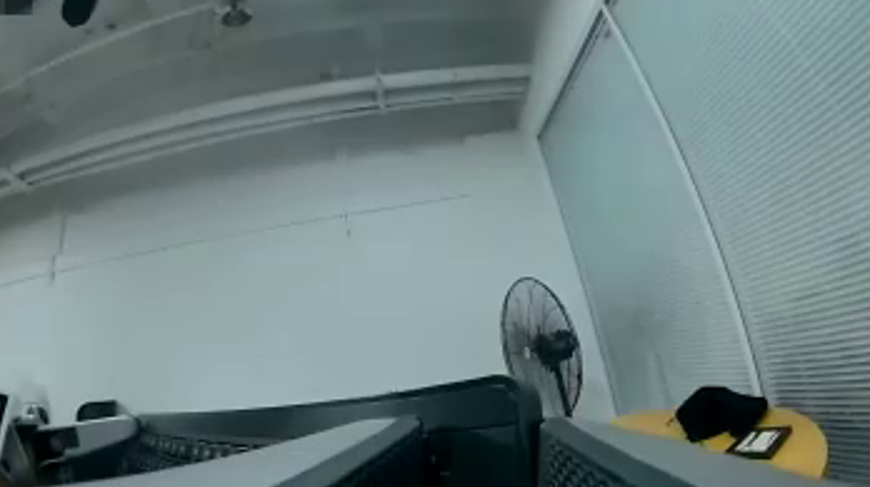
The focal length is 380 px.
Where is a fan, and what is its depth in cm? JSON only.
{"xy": [536, 328], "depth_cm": 188.7}
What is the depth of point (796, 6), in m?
0.698
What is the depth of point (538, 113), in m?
2.255
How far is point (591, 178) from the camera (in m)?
1.856
